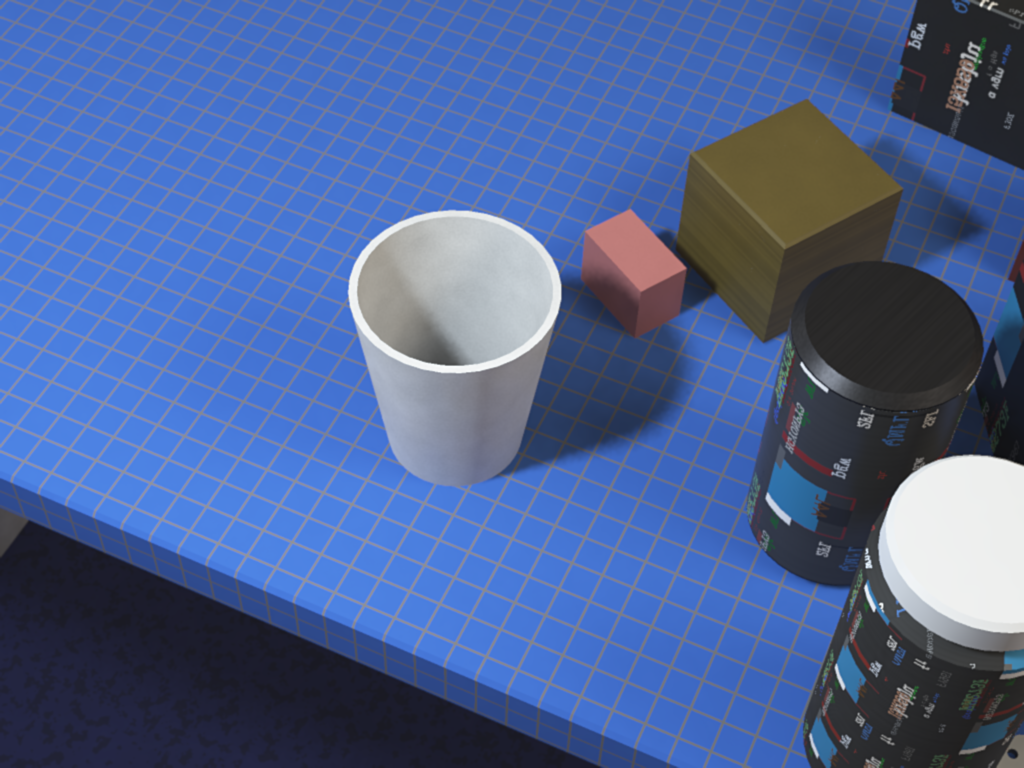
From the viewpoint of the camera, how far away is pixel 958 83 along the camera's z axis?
790mm

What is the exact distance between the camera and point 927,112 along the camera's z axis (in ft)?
2.663

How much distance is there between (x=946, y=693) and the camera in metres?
0.518

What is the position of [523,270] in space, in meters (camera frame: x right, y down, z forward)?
(0.004, -0.044, 0.658)

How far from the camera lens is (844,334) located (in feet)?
1.912

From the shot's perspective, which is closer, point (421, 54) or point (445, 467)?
point (445, 467)

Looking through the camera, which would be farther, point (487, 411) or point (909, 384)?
point (487, 411)

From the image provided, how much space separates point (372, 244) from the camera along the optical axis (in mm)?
645

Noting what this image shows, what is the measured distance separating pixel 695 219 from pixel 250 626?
931mm

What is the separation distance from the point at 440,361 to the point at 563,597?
0.378 feet

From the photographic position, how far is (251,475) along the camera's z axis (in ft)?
2.258

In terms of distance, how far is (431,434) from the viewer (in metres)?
0.652

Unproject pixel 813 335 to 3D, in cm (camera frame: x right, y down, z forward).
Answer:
(10.2, -1.6, 58.2)

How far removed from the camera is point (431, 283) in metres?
0.676

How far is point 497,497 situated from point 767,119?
0.656 ft

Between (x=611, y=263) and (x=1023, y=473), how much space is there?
0.244 metres
